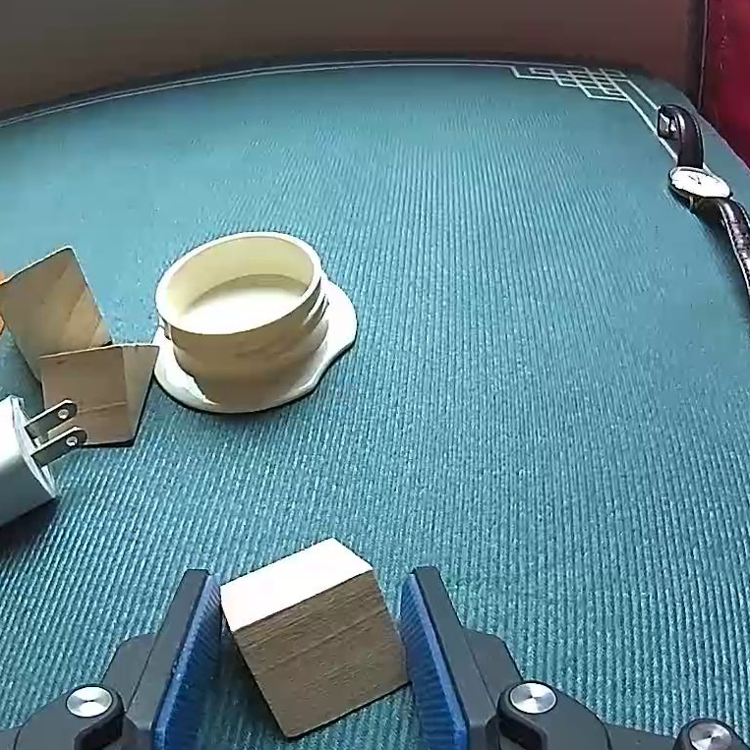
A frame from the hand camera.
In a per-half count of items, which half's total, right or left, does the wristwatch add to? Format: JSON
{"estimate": "right"}
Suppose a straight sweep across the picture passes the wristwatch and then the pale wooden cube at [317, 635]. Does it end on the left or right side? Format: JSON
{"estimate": "left"}
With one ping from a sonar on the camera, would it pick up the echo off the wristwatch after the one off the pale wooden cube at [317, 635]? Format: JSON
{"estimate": "yes"}
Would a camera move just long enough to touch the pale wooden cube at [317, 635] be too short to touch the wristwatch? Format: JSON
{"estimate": "yes"}
